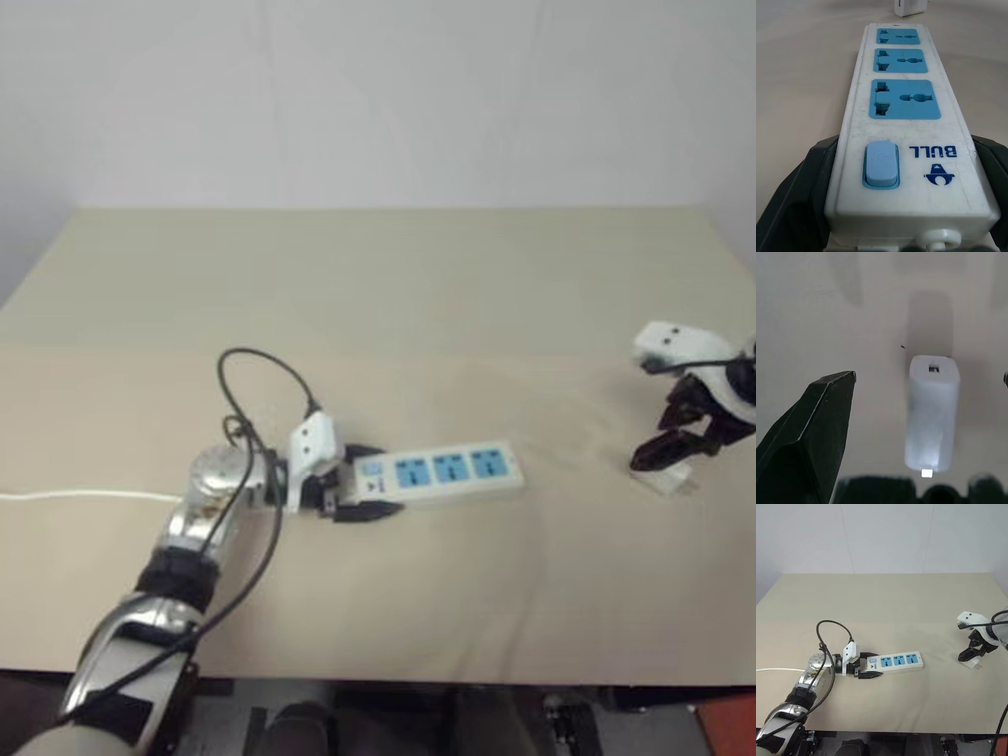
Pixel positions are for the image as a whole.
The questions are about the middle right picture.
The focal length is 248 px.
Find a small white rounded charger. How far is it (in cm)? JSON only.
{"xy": [932, 413], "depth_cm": 11.2}
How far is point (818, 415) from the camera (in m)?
0.066
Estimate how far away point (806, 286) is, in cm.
13.2
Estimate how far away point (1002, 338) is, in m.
0.136
